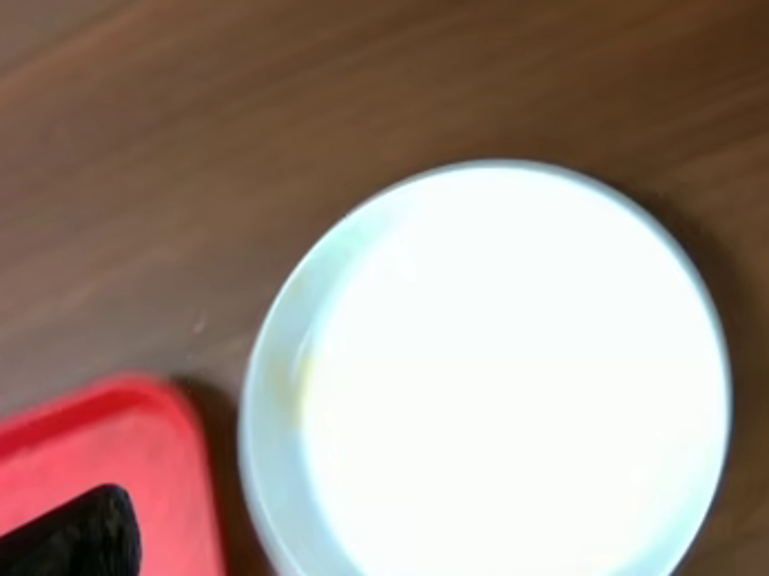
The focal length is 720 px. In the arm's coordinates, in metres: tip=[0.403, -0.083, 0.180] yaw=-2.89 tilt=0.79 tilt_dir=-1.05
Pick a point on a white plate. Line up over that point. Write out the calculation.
White plate: pixel (484, 397)
Spot straight below the gripper: (611, 508)
Gap right in the picture ≈ -0.047 m
Gap up in the picture ≈ 0.041 m
Picture right, in the arm's axes = (cos(yaw), sin(yaw)) = (cos(-2.89), sin(-2.89)) = (-0.969, -0.249)
Picture up, in the arm's axes = (-sin(yaw), cos(yaw)) = (0.249, -0.969)
Move = gap right · picture right + gap up · picture up = -0.047 · (-0.969, -0.249) + 0.041 · (0.249, -0.969) = (0.056, -0.028) m
New position = tip + move = (0.403, -0.083) + (0.056, -0.028) = (0.459, -0.111) m
Length of the move = √(0.056² + (-0.028)²) = 0.063 m
Already lined up (within 0.02 m)? 0.063 ≥ 0.02, so no
